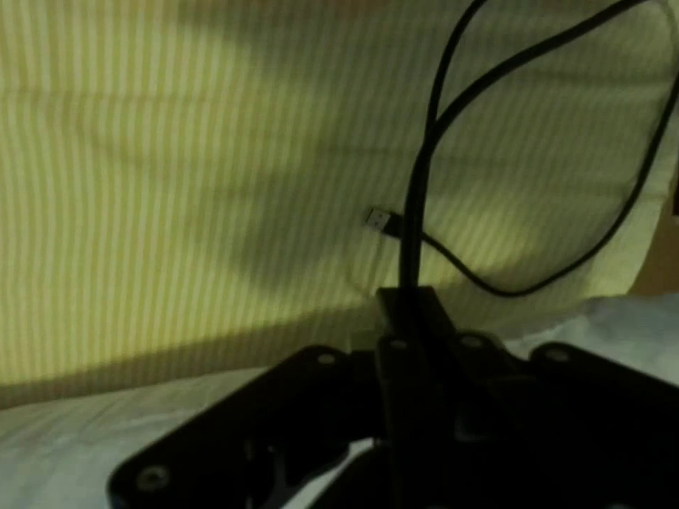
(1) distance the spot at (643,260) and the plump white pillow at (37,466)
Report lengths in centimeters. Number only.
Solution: 41.7
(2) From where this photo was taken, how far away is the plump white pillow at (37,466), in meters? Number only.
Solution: 0.281
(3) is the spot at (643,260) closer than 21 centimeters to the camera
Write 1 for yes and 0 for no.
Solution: 0
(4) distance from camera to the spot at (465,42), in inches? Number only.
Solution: 11.5
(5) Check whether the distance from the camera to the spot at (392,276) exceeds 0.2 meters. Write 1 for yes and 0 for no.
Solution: 1
